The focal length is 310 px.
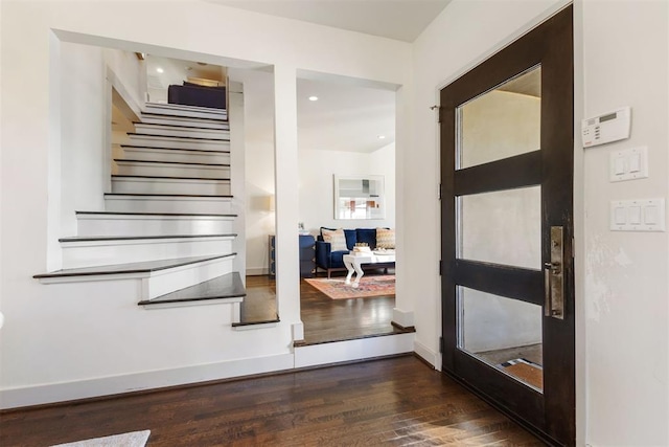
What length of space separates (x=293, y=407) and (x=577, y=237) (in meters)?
1.72

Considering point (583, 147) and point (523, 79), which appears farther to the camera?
point (523, 79)

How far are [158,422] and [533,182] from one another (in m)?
2.36

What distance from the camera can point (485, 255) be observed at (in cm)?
196

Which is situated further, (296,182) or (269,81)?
(269,81)

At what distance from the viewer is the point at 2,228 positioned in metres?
1.77

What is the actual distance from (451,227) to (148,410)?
220cm

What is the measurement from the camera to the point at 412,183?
8.46 feet

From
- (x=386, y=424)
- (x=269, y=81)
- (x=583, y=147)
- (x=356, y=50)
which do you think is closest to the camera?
(x=583, y=147)

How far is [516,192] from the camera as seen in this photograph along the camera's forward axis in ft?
5.74

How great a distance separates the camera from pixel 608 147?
125cm

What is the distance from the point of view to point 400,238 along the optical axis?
2697mm

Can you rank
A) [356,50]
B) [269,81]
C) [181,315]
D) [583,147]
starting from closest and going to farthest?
[583,147] → [181,315] → [356,50] → [269,81]

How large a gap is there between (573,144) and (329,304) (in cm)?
284

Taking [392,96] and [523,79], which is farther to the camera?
[392,96]

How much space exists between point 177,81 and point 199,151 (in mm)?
4053

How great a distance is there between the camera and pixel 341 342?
239 cm

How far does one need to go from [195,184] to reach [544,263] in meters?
3.23

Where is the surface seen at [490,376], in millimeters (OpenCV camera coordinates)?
(933, 911, 1856)

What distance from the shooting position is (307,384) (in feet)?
6.81

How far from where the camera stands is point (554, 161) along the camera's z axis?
4.82 ft

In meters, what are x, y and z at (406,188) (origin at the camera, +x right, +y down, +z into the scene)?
(0.61, -0.29, 2.65)

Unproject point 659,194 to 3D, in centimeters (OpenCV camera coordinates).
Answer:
(114, -10, 109)
